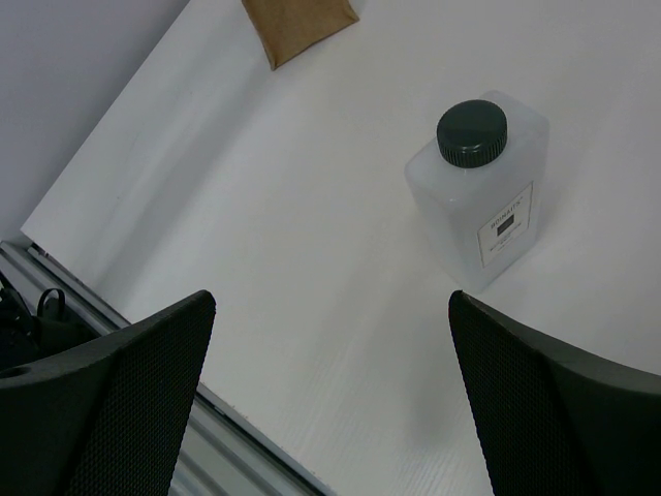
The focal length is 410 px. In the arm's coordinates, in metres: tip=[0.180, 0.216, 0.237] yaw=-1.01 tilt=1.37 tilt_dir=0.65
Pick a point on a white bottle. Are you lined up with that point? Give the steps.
White bottle: at (481, 196)
Going straight down, the gripper lands at: (439, 384)
Error right in the image: about 0.058 m
Error up in the image: about 0.073 m
Image right, in the arm's axes = (cos(yaw), sin(yaw)) = (cos(-1.01), sin(-1.01)) = (0.532, -0.847)
Image up, in the arm's axes = (-sin(yaw), cos(yaw)) = (0.847, 0.532)
Move = error right * image right + error up * image up = 0.058 * (0.532, -0.847) + 0.073 * (0.847, 0.532) = (0.093, -0.010) m
Goal = tip + move = (0.180, 0.216) + (0.093, -0.010) = (0.273, 0.206) m
Distance to move = sqrt(0.093^2 + (-0.010)^2) = 0.094 m
Lined up (within 0.02 m)? 0.094 >= 0.02, so no
